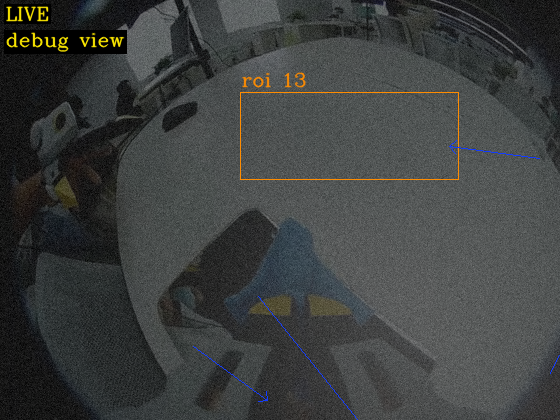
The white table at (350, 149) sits 19.6cm from the camera.
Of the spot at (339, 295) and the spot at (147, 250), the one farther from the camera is the spot at (147, 250).
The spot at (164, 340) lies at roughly 12.4cm from the camera.
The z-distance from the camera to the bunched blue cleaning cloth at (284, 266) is 10.8cm.
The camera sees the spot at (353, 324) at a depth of 7.1cm.
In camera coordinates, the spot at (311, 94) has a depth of 27.8cm.
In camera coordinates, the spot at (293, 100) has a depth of 27.5cm.
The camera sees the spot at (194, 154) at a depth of 24.9cm.
